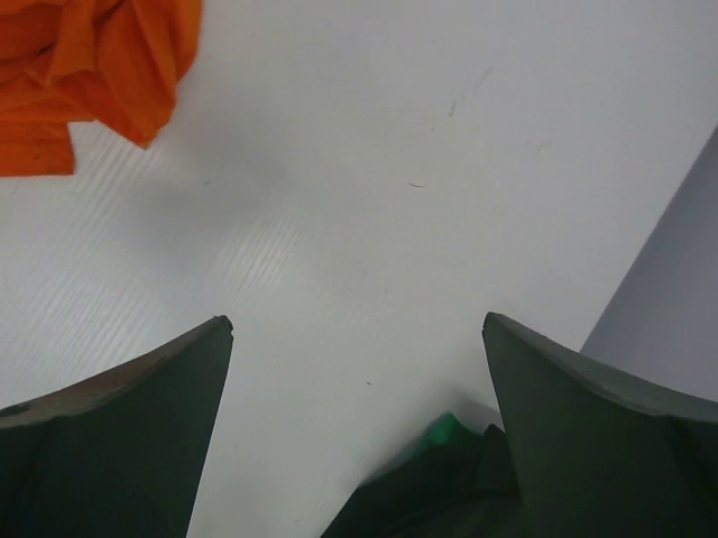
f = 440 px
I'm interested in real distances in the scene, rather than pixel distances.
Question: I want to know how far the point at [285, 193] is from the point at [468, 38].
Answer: Measured point to point, the point at [285, 193] and the point at [468, 38] are 19.1 cm apart.

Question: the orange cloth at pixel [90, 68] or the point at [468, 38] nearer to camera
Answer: Comparing how far the orange cloth at pixel [90, 68] and the point at [468, 38] are from the camera, the nearer is the orange cloth at pixel [90, 68].

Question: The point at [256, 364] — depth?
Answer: The distance between the lens and the point at [256, 364] is 33.9 cm.

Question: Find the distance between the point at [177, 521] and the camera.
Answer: In this image, the depth of the point at [177, 521] is roughly 10.6 cm.

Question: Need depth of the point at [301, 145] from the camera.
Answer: The range from the camera to the point at [301, 145] is 31.3 cm.

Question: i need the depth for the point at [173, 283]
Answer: In this image, the depth of the point at [173, 283] is roughly 30.1 cm.

